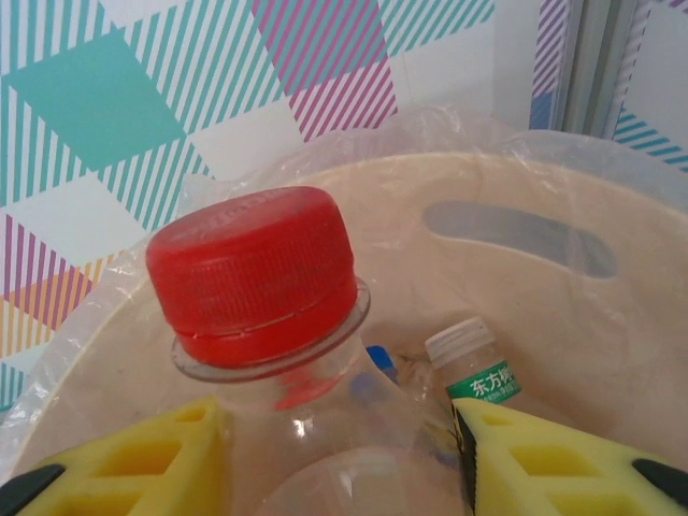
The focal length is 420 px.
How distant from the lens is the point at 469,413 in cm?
8.0

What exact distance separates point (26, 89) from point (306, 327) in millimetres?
333

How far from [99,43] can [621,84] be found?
1.334 ft

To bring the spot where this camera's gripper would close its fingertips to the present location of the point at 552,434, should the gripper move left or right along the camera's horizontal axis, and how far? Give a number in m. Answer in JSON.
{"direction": "right", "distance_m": 0.035}

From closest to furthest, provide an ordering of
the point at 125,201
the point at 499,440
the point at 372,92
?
the point at 499,440 → the point at 372,92 → the point at 125,201

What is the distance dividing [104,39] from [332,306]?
302mm

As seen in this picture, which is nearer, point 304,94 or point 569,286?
point 569,286

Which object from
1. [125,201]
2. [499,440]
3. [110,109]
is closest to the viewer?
[499,440]

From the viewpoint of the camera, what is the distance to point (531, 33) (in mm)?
346

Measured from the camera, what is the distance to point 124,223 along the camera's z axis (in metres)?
0.40

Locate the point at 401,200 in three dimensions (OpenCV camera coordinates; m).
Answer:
(0.030, -0.029, 0.205)

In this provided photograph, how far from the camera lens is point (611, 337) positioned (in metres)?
0.19

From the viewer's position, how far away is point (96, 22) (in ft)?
0.89

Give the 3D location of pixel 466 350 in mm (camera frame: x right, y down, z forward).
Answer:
(73, 52, 241)

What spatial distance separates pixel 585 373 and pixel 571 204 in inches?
3.89

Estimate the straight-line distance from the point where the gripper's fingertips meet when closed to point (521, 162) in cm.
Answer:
12.6

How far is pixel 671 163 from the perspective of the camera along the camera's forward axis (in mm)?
337

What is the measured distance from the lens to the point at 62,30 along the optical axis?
0.893 ft

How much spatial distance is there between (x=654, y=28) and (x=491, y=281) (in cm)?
24.8

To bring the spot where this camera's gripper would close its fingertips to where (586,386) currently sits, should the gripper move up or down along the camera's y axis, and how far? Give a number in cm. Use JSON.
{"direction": "down", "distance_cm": 3.1}

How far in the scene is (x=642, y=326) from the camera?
17.2 centimetres

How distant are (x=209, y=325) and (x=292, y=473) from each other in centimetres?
3.5

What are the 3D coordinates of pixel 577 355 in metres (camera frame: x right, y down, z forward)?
(0.121, 0.049, 0.213)

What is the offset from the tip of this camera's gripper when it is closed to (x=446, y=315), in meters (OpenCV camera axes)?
(0.063, -0.002, 0.159)

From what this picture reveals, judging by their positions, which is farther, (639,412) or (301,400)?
(639,412)

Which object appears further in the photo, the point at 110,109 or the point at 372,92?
the point at 372,92

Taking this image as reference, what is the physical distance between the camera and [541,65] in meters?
0.37
